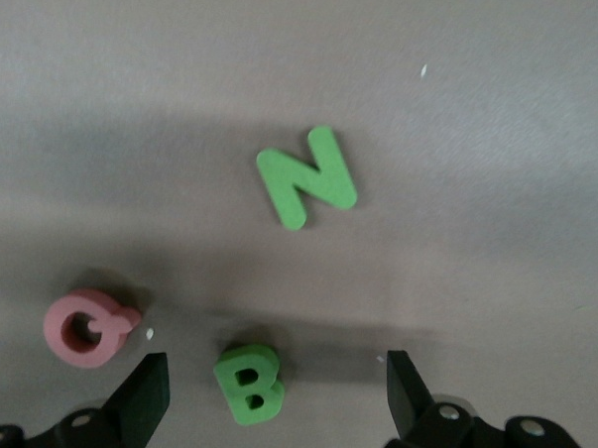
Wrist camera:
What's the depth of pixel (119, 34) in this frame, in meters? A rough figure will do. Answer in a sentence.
Looking through the camera, pixel (119, 34) is about 0.14 meters away.
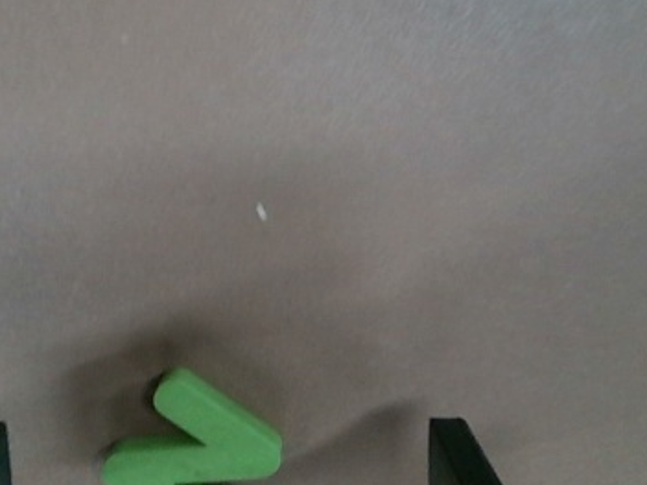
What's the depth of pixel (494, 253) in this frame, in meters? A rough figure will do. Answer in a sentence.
Looking through the camera, pixel (494, 253) is about 0.16 meters away.
